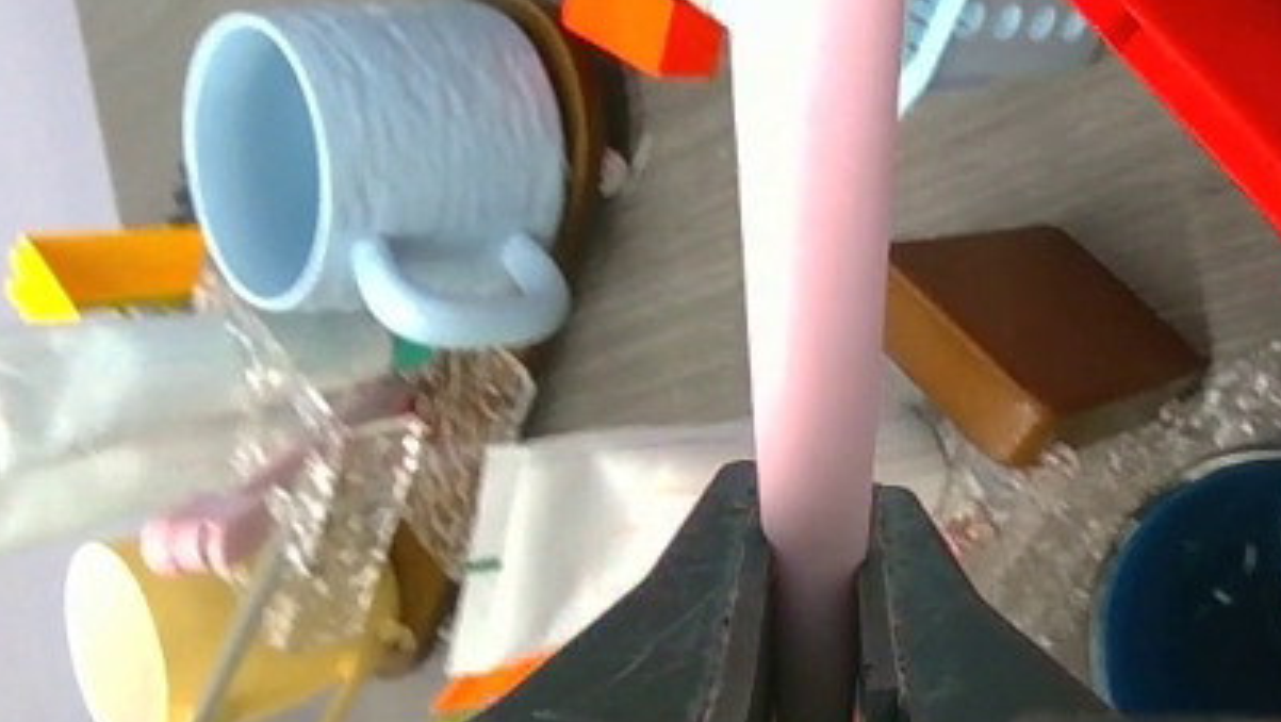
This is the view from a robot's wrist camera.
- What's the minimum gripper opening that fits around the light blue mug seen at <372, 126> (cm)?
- Around 12.7 cm across.
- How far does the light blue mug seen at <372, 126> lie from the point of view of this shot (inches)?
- Roughly 16.0 in from the viewpoint.
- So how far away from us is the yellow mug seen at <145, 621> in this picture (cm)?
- Estimated at 48.6 cm.
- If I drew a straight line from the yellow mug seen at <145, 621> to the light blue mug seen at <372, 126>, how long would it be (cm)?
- About 21.1 cm, straight-line.
